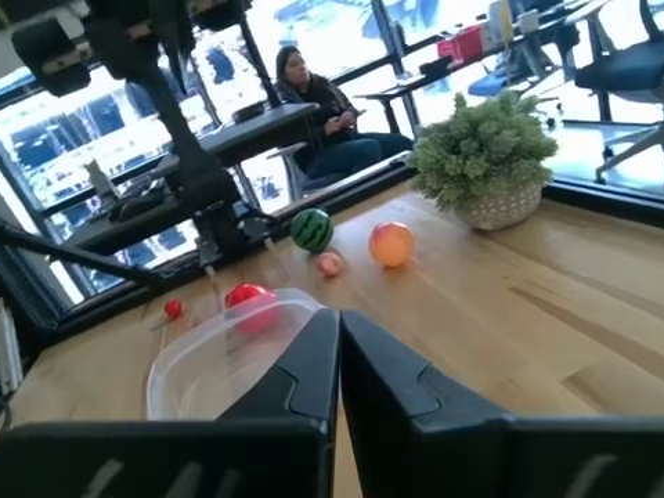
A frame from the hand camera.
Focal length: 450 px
### Is pixel (613, 118) further back in the scene than pixel (613, 78)? Yes or no?
yes

### Any idea how far pixel (613, 118) is from pixel (466, 296)? Roughly is fine.
roughly 3.5 meters

### Can you estimate how far pixel (567, 53) is from pixel (545, 43)? Roughly is fine.
roughly 0.3 meters

### Need depth of pixel (567, 53) from the camera. Roughly is fine.
roughly 3.4 meters

